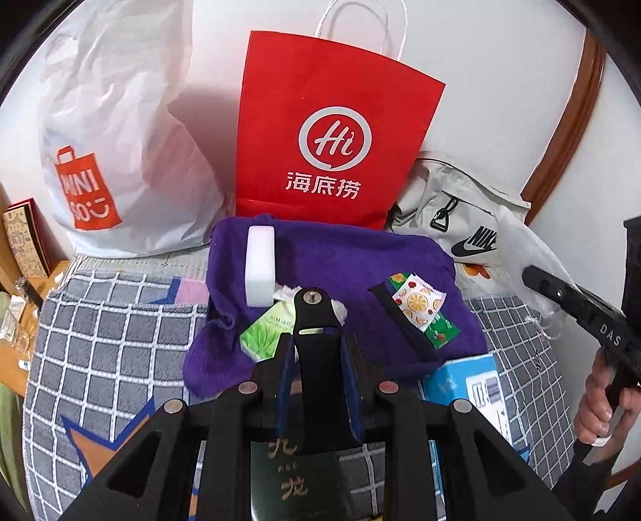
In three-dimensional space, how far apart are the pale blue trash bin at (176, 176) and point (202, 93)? not in view
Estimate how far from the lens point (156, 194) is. 19.6 cm
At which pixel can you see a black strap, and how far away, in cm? (402, 322), 30.6 cm
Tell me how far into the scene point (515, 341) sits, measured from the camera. 34.3 cm
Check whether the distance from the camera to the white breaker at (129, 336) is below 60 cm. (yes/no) not in this picture
